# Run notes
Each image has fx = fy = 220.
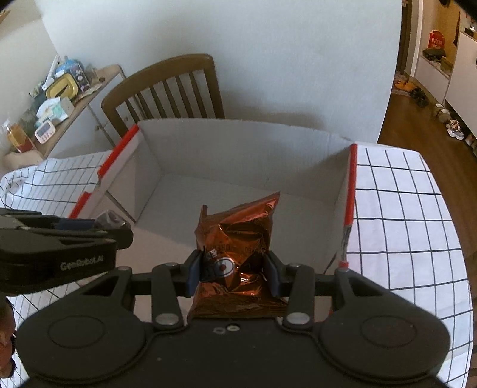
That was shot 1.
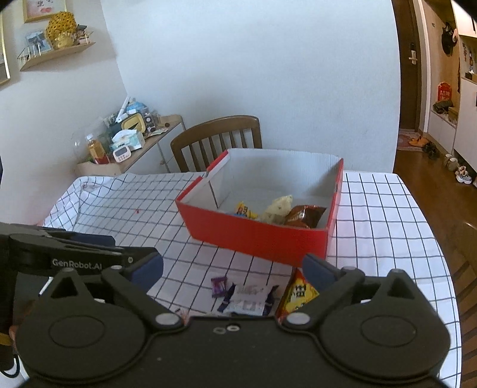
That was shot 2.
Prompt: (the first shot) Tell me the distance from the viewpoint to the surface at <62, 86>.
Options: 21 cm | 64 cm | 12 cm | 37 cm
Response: 64 cm

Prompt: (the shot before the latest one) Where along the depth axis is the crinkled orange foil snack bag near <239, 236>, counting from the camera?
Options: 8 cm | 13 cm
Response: 13 cm

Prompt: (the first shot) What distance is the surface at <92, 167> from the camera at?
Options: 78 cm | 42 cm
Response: 42 cm

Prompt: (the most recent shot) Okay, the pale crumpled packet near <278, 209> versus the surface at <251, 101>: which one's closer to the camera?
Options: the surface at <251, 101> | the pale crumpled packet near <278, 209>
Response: the pale crumpled packet near <278, 209>

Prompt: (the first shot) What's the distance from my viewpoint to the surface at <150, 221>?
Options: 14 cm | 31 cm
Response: 31 cm

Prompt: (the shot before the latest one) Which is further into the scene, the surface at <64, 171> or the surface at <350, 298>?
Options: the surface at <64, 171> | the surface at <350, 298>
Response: the surface at <64, 171>

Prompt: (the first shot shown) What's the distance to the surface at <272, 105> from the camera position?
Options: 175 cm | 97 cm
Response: 97 cm

